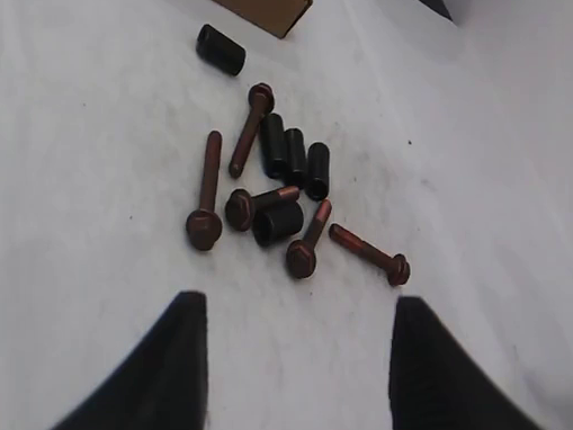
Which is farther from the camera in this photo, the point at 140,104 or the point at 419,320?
the point at 140,104

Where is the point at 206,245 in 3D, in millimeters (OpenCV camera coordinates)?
(-34, 13, 241)

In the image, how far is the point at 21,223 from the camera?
0.203 meters

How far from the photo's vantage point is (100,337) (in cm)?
20.2

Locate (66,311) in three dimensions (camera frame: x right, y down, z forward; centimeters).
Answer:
(-7.6, 3.3, 19.9)

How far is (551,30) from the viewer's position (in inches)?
24.08

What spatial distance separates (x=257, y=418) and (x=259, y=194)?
0.328 feet

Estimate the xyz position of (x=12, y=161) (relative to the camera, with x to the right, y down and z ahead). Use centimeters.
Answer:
(-10.3, -2.0, 21.1)

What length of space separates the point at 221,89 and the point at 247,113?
0.064ft

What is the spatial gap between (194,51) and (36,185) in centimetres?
13.1

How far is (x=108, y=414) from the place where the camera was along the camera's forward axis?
3.19 inches

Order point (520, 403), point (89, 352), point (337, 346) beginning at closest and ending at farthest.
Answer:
point (520, 403) → point (89, 352) → point (337, 346)

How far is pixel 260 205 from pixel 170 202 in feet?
0.139

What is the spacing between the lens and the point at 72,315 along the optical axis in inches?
7.85

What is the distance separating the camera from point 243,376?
0.769ft

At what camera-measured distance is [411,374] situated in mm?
111

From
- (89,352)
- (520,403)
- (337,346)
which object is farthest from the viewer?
(337,346)

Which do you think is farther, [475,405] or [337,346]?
[337,346]

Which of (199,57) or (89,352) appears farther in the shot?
(199,57)

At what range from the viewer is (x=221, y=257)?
10.02 inches

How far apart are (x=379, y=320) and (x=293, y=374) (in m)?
0.070

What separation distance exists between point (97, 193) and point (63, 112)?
0.128ft

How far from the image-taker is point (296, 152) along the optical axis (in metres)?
0.299
